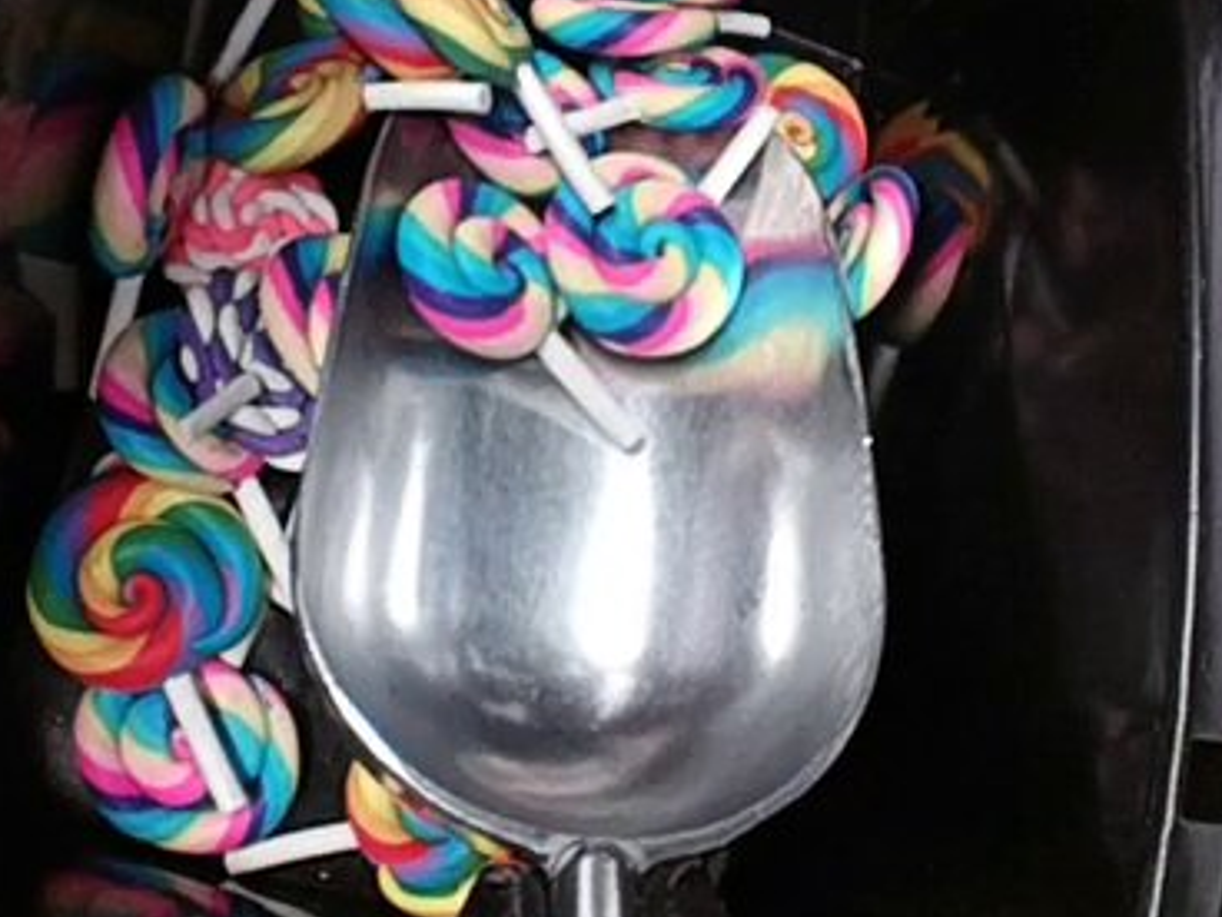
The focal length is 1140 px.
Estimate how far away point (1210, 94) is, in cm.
10.3
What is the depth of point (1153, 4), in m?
0.110
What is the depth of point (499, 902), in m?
0.083
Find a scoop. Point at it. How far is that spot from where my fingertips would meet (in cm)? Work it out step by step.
Where the fingertips would meet: at (587, 910), depth ≈ 9.4 cm
Scoop: at (609, 649), depth ≈ 11.3 cm
Forward = object depth - fingertip depth = 11.3 - 9.4 = 1.9 cm
Right of the fingertips ≈ 0.2 cm
Down from the fingertips ≈ -2.0 cm
Distance = √(forward² + right² + down²) = √(1.9² + 0.2² + (-2.0)²) = 2.8 cm
